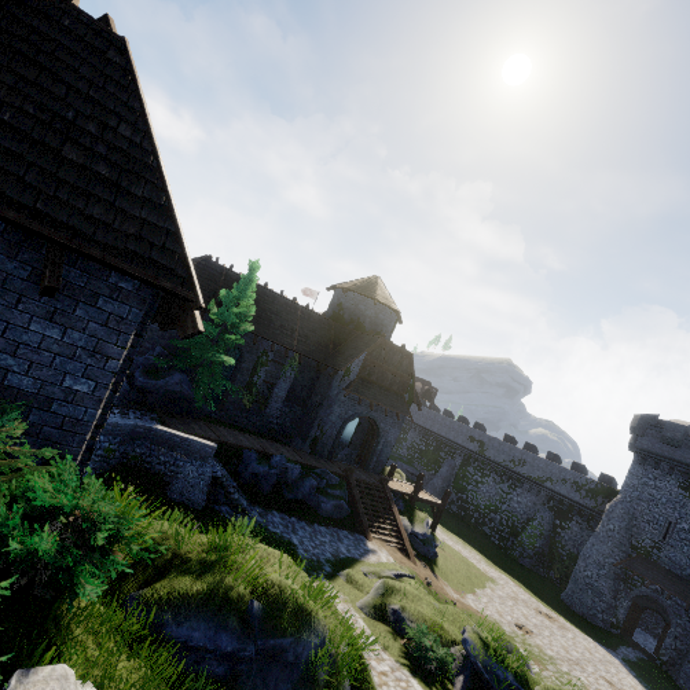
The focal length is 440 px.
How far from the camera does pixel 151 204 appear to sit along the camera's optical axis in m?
5.93

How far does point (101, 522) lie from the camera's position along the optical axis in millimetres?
4433

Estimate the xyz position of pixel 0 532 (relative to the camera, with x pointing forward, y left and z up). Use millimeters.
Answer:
(3878, 3189, -1736)

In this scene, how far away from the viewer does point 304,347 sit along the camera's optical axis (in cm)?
3038

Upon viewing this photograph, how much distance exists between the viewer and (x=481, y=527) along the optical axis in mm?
49063

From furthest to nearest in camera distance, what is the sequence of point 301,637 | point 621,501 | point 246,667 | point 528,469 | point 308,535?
point 528,469, point 621,501, point 308,535, point 301,637, point 246,667

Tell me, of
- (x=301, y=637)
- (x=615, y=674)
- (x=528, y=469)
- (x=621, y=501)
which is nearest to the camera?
(x=301, y=637)

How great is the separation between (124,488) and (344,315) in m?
20.5

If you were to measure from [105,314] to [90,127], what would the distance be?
2457 mm

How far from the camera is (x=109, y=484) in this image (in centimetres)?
1609

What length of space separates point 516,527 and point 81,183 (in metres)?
50.4

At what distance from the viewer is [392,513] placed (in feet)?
88.9

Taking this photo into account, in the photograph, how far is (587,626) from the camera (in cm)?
3321

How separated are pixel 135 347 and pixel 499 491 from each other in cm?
4982

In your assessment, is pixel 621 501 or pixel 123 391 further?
pixel 621 501

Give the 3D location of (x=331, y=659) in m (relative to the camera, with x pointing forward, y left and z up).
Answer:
(6.48, 0.21, -4.74)

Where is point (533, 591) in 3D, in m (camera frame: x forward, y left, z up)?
(35.28, -15.04, -19.80)

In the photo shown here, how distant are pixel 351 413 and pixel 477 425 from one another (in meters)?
34.8

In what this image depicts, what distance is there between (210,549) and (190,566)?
2.11 ft

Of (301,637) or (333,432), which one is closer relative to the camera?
(301,637)

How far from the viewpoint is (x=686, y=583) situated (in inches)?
1243

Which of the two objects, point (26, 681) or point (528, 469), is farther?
point (528, 469)

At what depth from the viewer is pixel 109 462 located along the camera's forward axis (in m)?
16.2
